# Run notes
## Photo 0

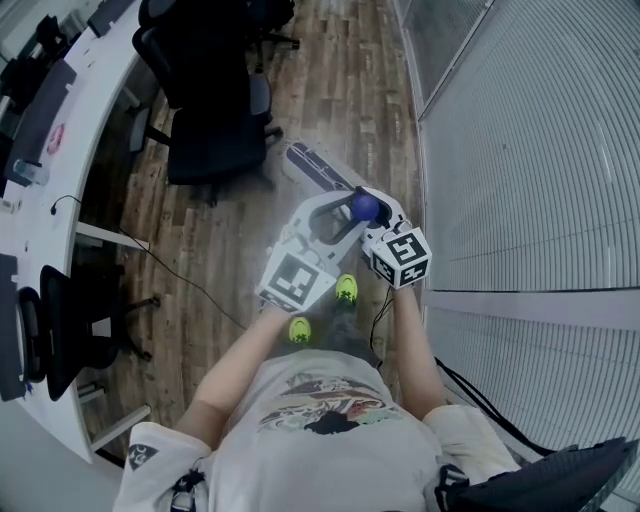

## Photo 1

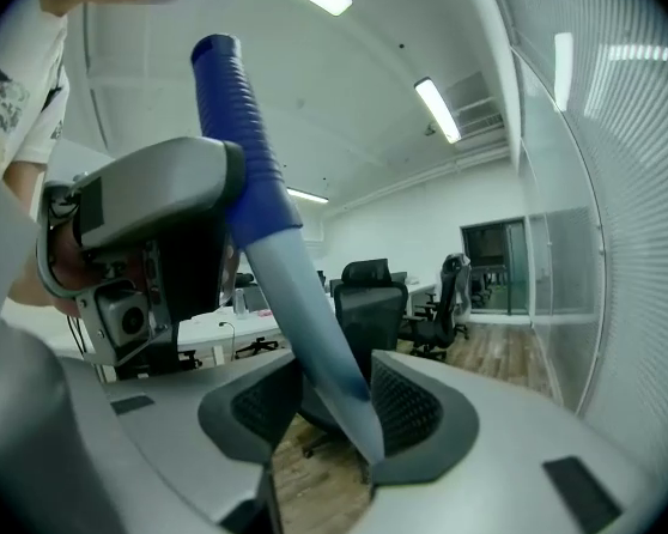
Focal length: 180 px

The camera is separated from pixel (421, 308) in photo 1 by 2.09 m.
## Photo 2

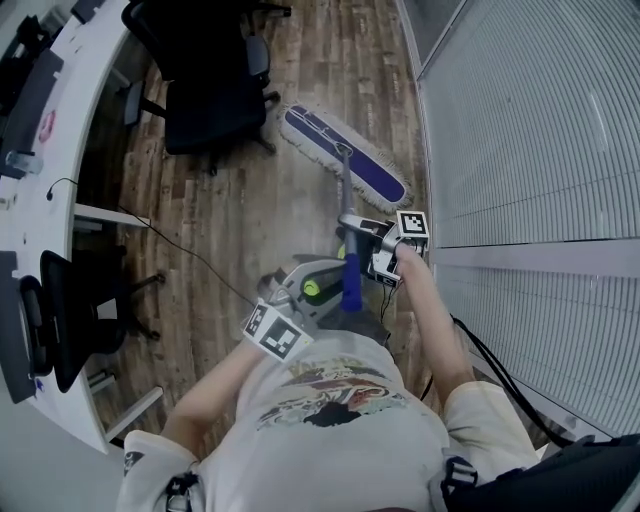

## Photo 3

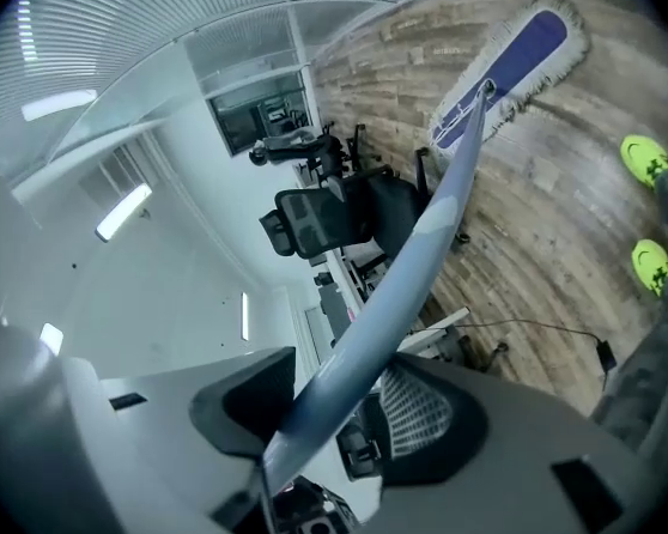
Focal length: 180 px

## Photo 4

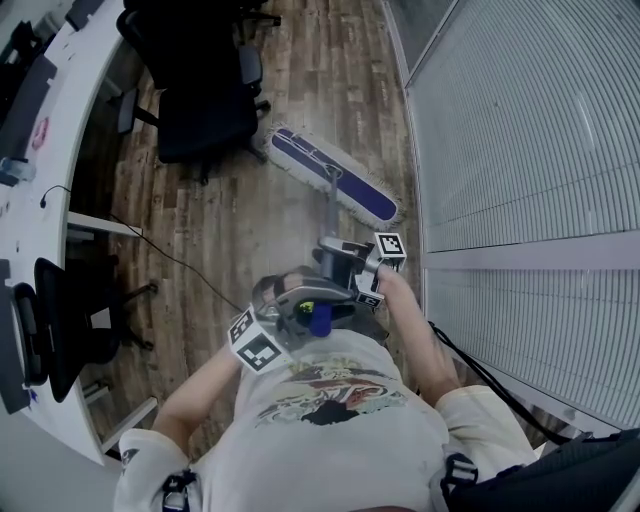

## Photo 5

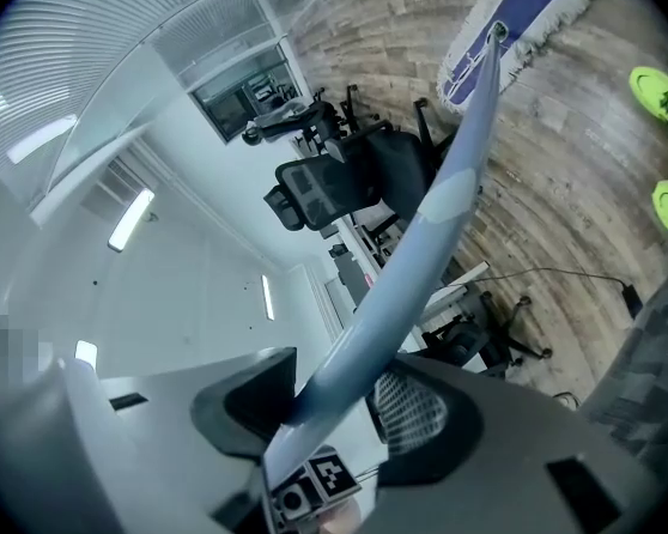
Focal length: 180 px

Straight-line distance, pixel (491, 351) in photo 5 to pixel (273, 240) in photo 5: 4.99 m.
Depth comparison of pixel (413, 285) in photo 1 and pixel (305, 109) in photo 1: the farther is pixel (413, 285) in photo 1.
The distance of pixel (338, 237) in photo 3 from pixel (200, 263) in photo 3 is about 3.73 m.
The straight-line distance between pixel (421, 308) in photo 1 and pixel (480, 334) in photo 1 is 1.42 m.
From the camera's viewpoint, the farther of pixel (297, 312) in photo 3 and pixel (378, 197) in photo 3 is pixel (297, 312) in photo 3.
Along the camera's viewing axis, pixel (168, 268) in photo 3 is 2.60 m out.
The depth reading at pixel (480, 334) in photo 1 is 2.34 m.
